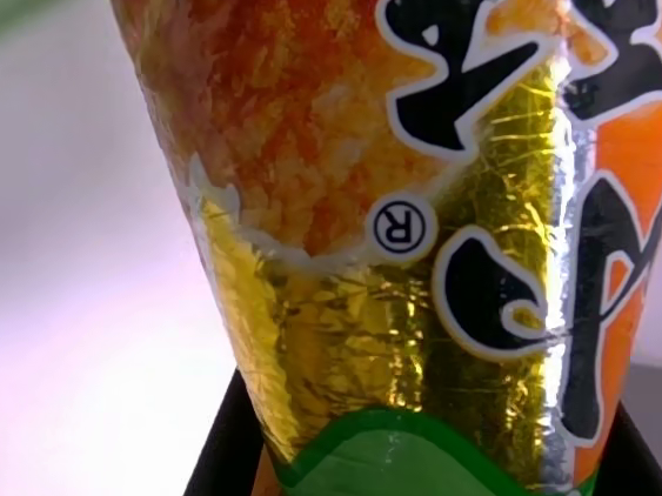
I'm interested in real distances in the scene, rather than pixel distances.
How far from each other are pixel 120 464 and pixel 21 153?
0.13 metres

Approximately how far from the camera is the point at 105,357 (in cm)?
31.3

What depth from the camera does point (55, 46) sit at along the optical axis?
0.30 metres

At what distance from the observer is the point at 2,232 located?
0.29m

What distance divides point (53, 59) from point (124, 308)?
0.333 ft

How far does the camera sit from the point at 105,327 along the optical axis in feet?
1.03

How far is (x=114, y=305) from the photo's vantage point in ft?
1.04

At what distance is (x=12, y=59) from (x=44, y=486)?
164 millimetres

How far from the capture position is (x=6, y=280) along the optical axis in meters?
0.29

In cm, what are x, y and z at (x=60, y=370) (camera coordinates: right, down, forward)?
(-10.8, 4.9, 30.1)

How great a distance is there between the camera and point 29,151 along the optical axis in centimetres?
29.4

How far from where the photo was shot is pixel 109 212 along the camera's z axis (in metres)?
0.32

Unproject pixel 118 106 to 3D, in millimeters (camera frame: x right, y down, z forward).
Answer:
(-87, -57, 318)

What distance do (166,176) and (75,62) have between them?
57 mm

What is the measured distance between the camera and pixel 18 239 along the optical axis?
29.1cm

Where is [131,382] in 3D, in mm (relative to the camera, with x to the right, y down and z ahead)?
(-85, 58, 321)

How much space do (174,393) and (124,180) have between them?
0.311ft

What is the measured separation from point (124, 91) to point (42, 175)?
5.0 centimetres
